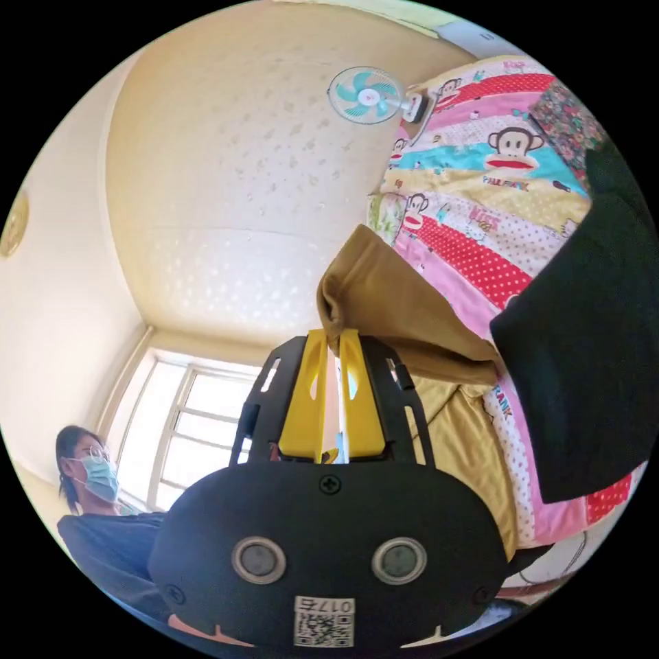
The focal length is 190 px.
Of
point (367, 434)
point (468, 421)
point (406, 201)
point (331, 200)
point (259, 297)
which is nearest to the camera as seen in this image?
point (367, 434)

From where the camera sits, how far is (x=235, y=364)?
188.6cm

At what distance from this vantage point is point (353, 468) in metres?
0.048

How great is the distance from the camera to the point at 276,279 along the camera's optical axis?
4.600ft

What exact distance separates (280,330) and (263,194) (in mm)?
1221

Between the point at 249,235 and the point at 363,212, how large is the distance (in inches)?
29.91

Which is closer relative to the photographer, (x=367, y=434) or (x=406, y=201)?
(x=367, y=434)

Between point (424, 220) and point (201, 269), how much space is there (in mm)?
1521

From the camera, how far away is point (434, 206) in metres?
0.542

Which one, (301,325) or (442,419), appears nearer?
(442,419)

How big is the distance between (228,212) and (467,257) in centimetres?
130.4

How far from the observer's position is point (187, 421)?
61.20 inches

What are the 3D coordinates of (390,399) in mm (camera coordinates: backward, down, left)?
(-74, 26, -25)

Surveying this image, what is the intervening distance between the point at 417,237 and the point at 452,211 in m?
0.202

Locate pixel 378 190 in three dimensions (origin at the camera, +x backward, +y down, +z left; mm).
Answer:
(-953, -895, -302)

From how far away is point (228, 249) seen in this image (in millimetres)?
1176

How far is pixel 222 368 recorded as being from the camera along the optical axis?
195.8cm

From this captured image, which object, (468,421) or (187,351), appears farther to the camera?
(187,351)

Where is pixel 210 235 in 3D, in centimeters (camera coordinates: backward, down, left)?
(-107.5, -70.4, 82.3)

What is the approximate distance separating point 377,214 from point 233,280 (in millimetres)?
1145

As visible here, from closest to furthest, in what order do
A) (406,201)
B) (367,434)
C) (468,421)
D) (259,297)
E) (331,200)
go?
1. (367,434)
2. (468,421)
3. (406,201)
4. (331,200)
5. (259,297)

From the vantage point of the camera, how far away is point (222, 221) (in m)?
1.019

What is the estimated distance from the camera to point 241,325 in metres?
1.776
